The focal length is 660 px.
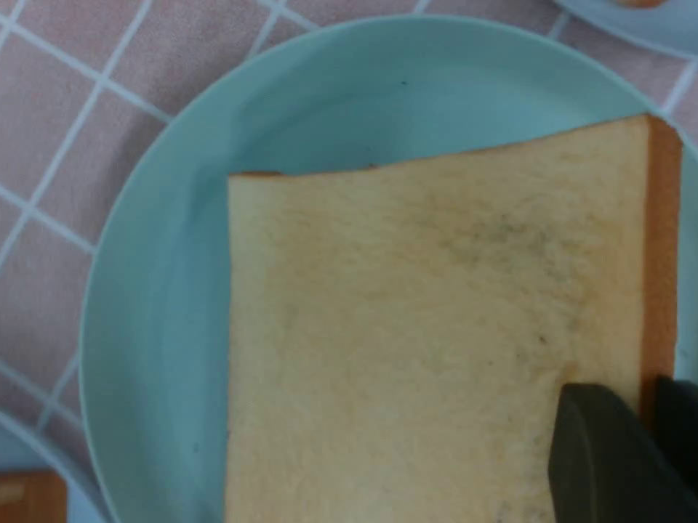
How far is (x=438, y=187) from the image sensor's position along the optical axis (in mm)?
134

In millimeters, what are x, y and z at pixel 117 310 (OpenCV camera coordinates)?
(-73, 16, 212)

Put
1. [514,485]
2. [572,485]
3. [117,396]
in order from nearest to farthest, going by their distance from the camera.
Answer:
[572,485]
[514,485]
[117,396]

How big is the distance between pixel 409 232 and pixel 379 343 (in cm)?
2.5

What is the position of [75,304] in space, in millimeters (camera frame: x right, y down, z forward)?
(-98, 16, 241)

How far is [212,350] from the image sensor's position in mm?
225

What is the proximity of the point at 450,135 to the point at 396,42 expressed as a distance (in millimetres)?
36

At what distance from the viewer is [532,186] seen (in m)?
0.120

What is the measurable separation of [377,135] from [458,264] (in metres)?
0.106

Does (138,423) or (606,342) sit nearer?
(606,342)

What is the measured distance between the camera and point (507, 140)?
0.216 metres

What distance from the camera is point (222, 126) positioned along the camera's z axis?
21.5 centimetres

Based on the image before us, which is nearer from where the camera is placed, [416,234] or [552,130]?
[416,234]

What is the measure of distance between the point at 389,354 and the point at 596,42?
14.0 centimetres

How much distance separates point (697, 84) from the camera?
21.0cm

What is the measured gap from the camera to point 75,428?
0.754ft

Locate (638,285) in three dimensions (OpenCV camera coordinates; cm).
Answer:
(4.8, 0.4, 10.8)

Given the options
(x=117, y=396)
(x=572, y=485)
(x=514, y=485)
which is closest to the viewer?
(x=572, y=485)

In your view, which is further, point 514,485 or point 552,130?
point 552,130

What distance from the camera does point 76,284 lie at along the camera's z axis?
0.243 m

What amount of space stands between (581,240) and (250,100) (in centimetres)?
13.3

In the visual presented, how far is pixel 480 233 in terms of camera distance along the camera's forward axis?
0.127 m

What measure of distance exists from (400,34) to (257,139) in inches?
2.29
